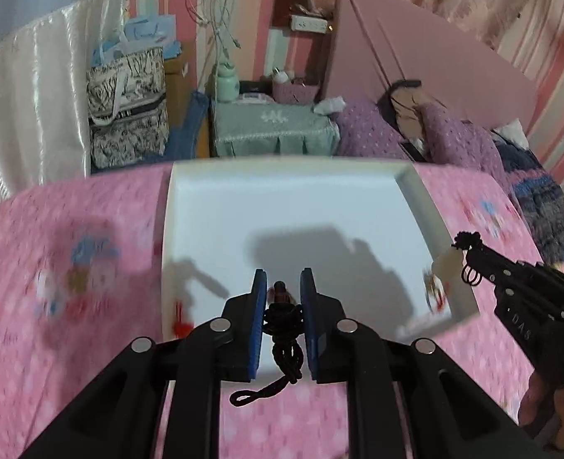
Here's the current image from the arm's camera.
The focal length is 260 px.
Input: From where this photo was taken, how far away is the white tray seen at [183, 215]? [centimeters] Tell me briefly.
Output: Approximately 27.6 cm.
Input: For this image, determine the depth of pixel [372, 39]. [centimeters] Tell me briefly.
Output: Roughly 77.6 cm.
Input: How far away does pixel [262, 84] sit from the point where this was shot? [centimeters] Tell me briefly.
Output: The depth is 98.3 cm.
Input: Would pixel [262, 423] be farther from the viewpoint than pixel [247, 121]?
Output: no
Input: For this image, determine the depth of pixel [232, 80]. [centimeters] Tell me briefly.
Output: Maybe 88.4 cm.
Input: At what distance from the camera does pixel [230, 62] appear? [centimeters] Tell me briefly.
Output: Depth: 86.2 cm.
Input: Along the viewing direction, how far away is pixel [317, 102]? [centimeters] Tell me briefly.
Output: Depth: 100.2 cm.
